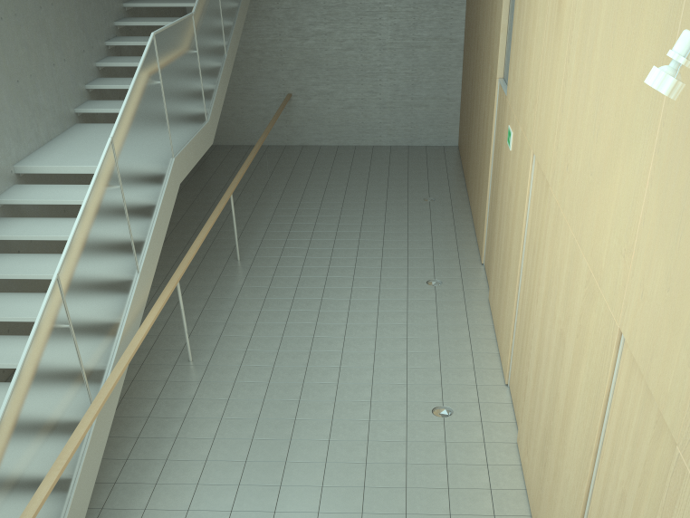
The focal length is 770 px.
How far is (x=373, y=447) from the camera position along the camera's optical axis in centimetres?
618

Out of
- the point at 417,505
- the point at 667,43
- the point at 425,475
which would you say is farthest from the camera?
the point at 425,475

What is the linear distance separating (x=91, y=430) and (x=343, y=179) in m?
8.61

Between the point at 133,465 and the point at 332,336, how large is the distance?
276 cm

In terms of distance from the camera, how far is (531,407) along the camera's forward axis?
5573 mm

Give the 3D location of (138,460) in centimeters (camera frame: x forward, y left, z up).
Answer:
(610, 168, -157)

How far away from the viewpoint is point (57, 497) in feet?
15.7

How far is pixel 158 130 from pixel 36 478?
3850 millimetres

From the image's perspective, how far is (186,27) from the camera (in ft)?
28.8

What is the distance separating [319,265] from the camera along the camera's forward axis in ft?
32.8

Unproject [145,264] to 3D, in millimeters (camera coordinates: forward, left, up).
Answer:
(6859, 1678, -67)

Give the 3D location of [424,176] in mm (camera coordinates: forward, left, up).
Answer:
(13612, -1306, 1278)

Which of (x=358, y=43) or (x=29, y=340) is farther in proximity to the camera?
(x=358, y=43)

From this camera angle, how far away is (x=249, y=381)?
287 inches

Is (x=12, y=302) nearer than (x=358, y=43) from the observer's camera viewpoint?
Yes

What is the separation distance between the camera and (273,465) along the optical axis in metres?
5.99

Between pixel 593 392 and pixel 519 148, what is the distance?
364 centimetres

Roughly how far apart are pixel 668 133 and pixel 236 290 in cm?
678

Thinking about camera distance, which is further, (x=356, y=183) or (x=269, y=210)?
(x=356, y=183)

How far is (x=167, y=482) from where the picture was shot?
19.1 ft

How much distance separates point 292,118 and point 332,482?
10.6m

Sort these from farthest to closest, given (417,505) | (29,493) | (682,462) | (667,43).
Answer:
(417,505) → (29,493) → (667,43) → (682,462)

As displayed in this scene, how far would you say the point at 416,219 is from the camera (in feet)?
38.0
